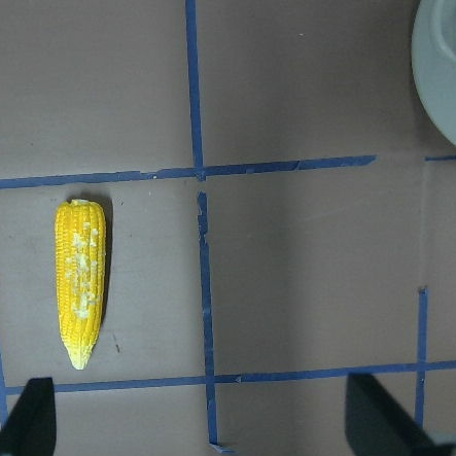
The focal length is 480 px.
Measured sideways from the fingers, the position of the corn seen at <81, 276> is 3.6 in to the left.
Only counting the approach direction, the corn seen at <81, 276> is forward of the fingertip plane by 12.3 in.
